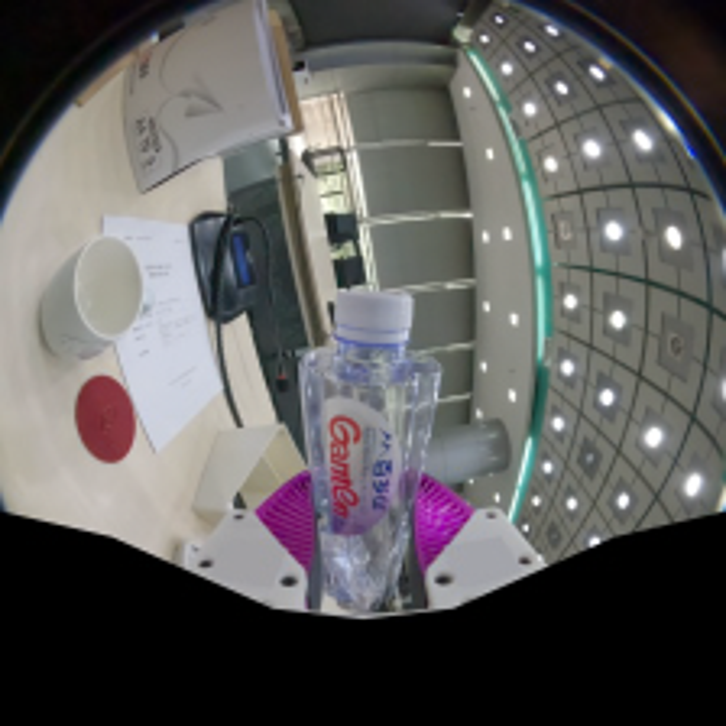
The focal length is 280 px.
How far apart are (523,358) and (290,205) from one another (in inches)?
140.26

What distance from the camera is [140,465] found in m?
0.228

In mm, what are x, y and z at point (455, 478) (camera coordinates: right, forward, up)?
(1558, 4409, -2004)

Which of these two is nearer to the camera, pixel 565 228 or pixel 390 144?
pixel 565 228

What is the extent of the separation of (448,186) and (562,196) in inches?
106.86

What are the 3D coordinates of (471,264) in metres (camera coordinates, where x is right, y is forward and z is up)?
(2.022, 4.878, 1.843)

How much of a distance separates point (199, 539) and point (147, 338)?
0.282 m

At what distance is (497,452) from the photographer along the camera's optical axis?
4.308 m

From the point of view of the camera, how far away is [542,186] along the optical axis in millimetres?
2136

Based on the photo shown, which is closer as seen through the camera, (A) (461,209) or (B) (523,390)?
(B) (523,390)

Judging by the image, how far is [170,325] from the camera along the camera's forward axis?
0.327 meters

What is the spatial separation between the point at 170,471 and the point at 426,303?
17.573 feet

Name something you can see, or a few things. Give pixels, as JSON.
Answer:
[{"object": "bottle", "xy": [364, 439]}]

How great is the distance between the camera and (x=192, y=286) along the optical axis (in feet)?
1.275

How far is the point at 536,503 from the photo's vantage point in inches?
126.79

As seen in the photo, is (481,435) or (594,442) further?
(481,435)

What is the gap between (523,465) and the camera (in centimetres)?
376.5

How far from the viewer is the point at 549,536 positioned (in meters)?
2.645
